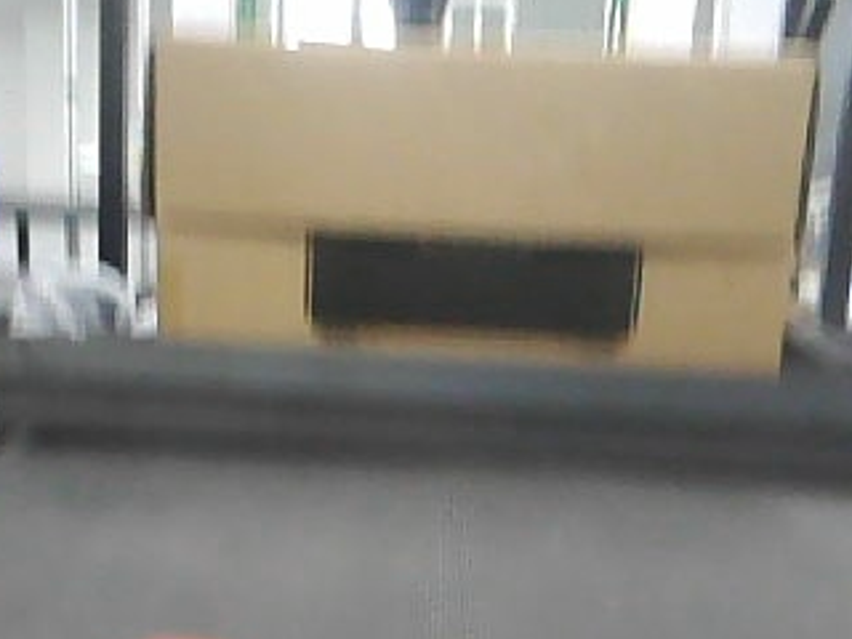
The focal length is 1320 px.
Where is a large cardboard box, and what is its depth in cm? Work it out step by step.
Position in the image: (661, 169)
Endpoints: (476, 347), (485, 57)
Size in the image = sqrt((485 - 476)^2 + (347 - 57)^2) = 290 px
Real size: about 20.0 cm
Depth = focal length * real size / size in the image = 1320 * 20.0 / 290 = 91.0 cm
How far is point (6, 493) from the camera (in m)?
0.846
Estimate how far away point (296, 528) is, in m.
0.790
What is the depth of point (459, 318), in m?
0.946
